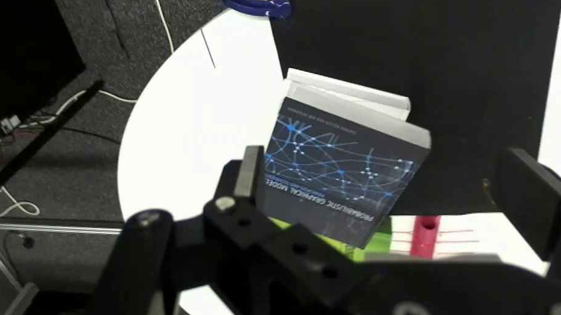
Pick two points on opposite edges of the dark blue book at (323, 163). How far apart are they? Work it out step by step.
Actual span: about 20.5 cm
Edge pixels: (269, 143), (401, 192)
Apparent span = sqrt((401 - 269)^2 + (192 - 143)^2) = 141 px
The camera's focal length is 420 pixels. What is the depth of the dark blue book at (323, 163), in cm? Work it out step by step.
Depth = focal length * actual span / apparent span = 420 * 20.5 / 141 = 61.1 cm
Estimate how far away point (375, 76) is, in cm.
61.1
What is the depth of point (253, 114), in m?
0.688
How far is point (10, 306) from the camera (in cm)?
258.2
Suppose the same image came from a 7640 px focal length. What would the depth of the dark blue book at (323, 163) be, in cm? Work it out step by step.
Depth = focal length * actual span / apparent span = 7640 * 20.5 / 141 = 1110.8 cm
